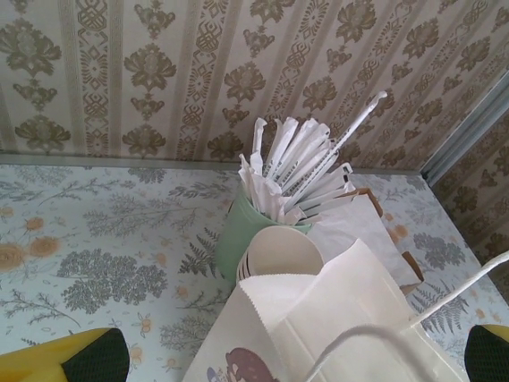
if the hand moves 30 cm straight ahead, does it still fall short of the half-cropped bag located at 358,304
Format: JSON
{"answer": false}

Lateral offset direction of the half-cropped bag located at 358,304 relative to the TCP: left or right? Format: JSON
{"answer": "right"}

